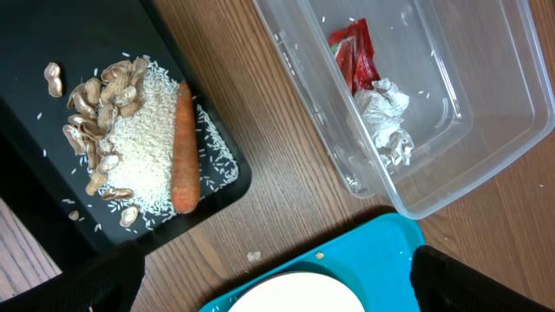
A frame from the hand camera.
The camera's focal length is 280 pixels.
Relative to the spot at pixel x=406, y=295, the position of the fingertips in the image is higher.
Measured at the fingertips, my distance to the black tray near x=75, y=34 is 0.284 m.
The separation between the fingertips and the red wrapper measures 0.260 m.
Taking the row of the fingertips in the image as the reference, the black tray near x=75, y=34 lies above it.
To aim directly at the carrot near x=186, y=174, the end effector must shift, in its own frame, down.
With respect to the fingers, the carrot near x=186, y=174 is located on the left.
